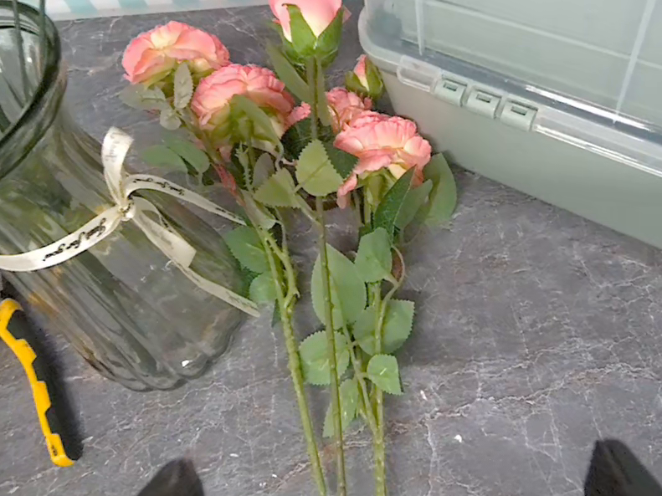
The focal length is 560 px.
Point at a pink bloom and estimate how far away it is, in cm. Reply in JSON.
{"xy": [176, 43], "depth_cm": 42.2}
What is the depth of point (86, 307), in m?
0.28
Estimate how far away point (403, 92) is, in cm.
36.3
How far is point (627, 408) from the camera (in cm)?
31.9
